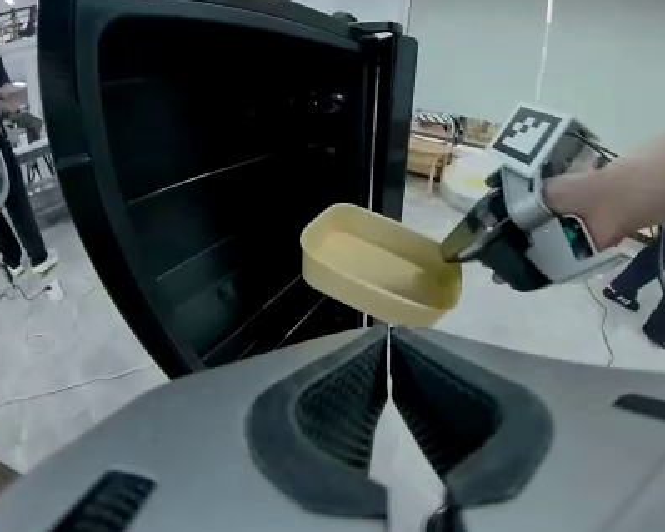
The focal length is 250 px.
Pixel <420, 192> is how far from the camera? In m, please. 2.34 m.
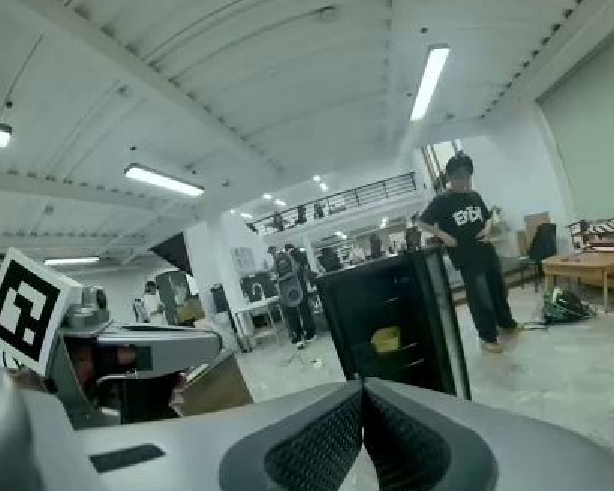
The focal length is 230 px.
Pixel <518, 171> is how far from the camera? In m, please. 2.54 m.
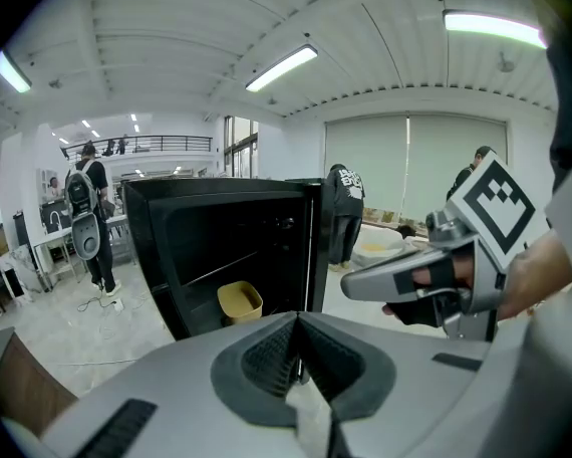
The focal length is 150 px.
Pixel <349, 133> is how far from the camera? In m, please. 2.73 m.
